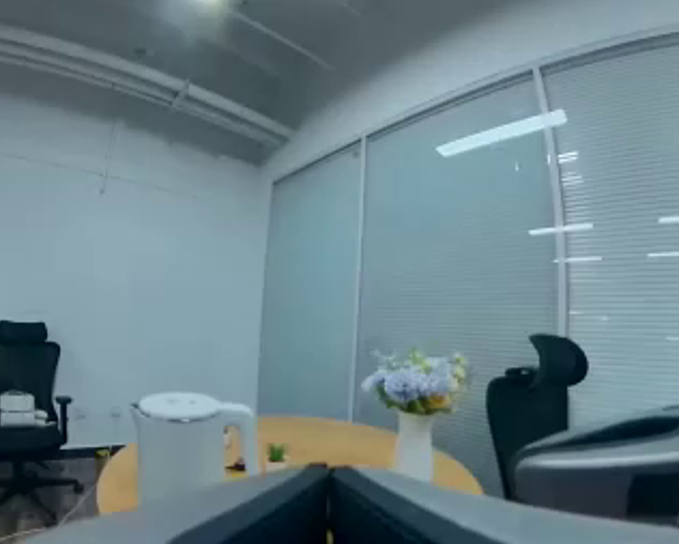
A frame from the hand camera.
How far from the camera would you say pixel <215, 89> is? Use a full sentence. The z-distance from the camera to pixel <215, 89> is 2603 mm.
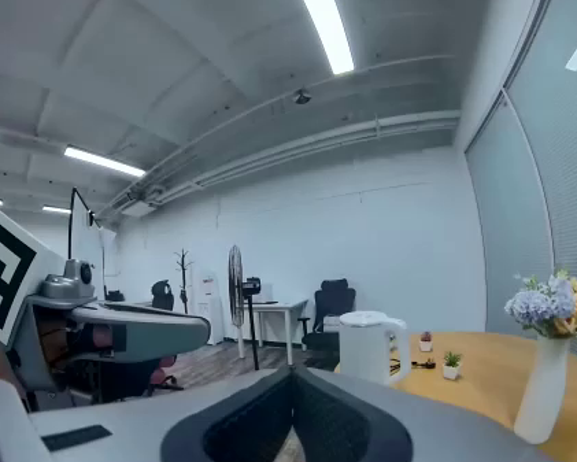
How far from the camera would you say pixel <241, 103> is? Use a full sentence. The z-distance from the camera to pixel <241, 103> is 2866 mm.
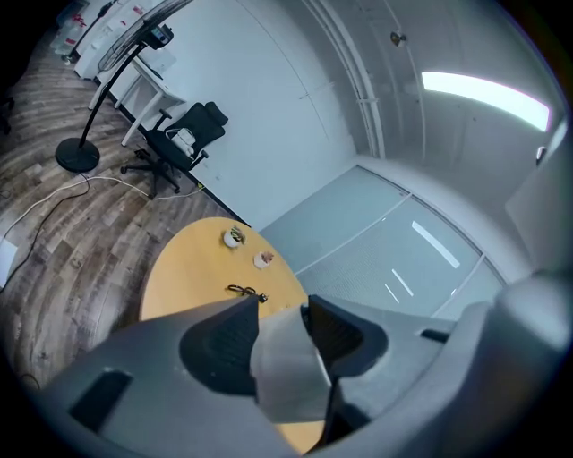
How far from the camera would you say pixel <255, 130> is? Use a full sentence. The z-distance from the camera to pixel <255, 130> is 1589 mm.
